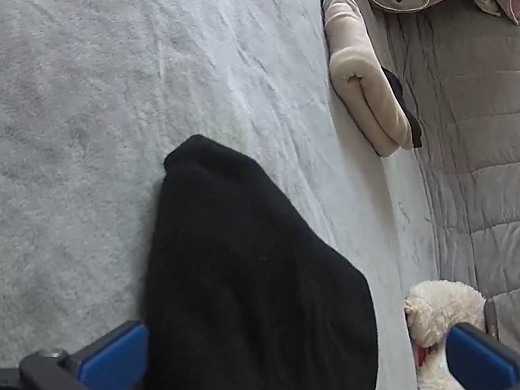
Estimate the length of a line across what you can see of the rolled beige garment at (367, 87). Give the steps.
Actual size ≈ 22.5 cm
Endpoints: (321, 2), (400, 148)
Size in pixels = √((400 − 321)² + (148 − 2)²) = 166 px
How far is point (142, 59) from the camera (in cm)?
19.1
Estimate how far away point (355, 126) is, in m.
0.580
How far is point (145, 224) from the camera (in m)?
0.175
